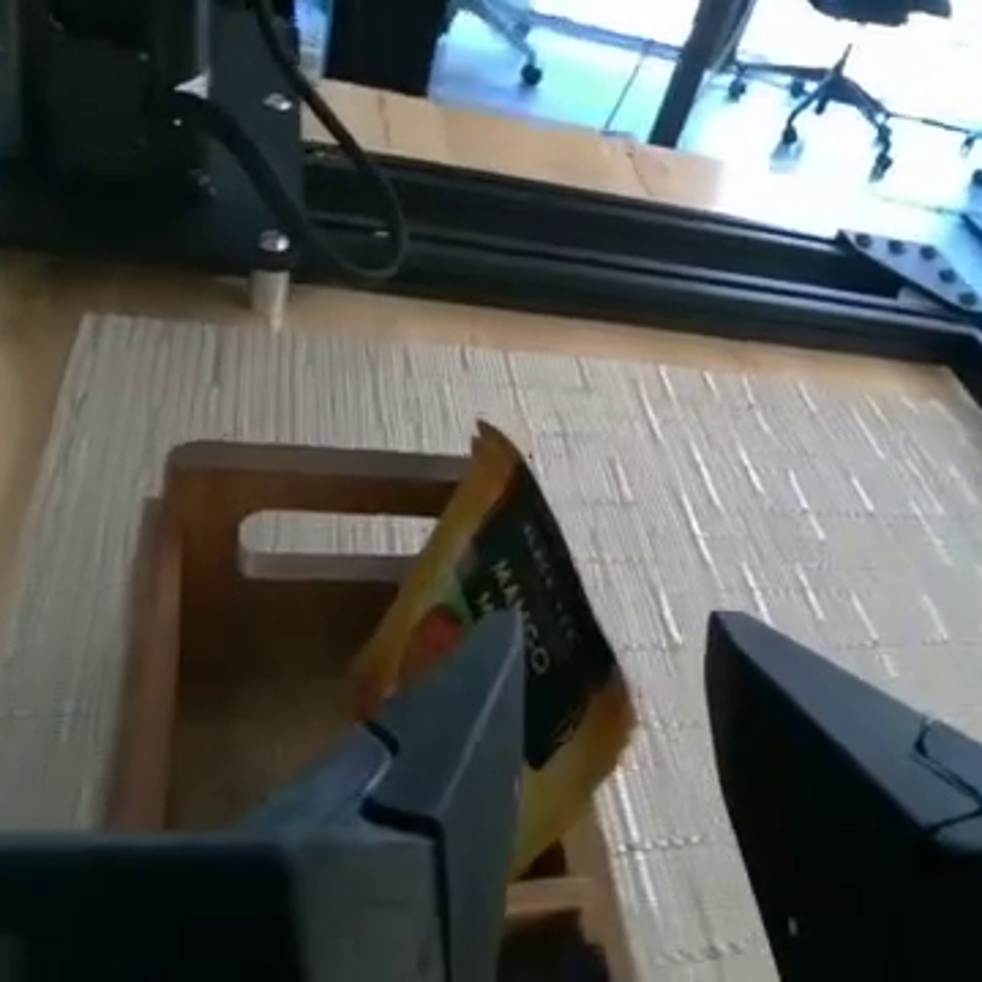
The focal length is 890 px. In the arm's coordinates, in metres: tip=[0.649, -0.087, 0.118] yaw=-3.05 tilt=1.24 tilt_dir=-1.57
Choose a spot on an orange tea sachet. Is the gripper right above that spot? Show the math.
Orange tea sachet: at (503, 617)
Spot straight below the gripper: (554, 800)
Offset right in the image ~ -0.016 m
Offset up in the image ~ -0.002 m
Image right, in the arm's axes = (cos(yaw), sin(yaw)) = (cos(-3.05), sin(-3.05)) = (-0.996, -0.091)
Image up, in the arm's axes = (-sin(yaw), cos(yaw)) = (0.091, -0.996)
Move = offset right * image right + offset up * image up = -0.016 * (-0.996, -0.091) + (-0.002) * (0.091, -0.996) = (0.016, 0.003) m
Target = tip + move = (0.649, -0.087) + (0.016, 0.003) = (0.665, -0.084) m
Distance to move = sqrt(0.016**2 + 0.003**2) = 0.016 m
Lined up (within 0.02 m)? 0.016 < 0.02, so yes
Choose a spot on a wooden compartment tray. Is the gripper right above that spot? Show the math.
Wooden compartment tray: at (203, 587)
Spot straight below the gripper: (554, 800)
Offset right in the image ~ -0.066 m
Offset up in the image ~ 0.056 m
Image right, in the arm's axes = (cos(yaw), sin(yaw)) = (cos(-3.05), sin(-3.05)) = (-0.996, -0.091)
Image up, in the arm's axes = (-sin(yaw), cos(yaw)) = (0.091, -0.996)
Move = offset right * image right + offset up * image up = -0.066 * (-0.996, -0.091) + 0.056 * (0.091, -0.996) = (0.071, -0.050) m
Target = tip + move = (0.649, -0.087) + (0.071, -0.050) = (0.720, -0.137) m
Distance to move = sqrt(0.071**2 + (-0.050)**2) = 0.087 m
Lined up (within 0.02 m)? 0.087 >= 0.02, so no
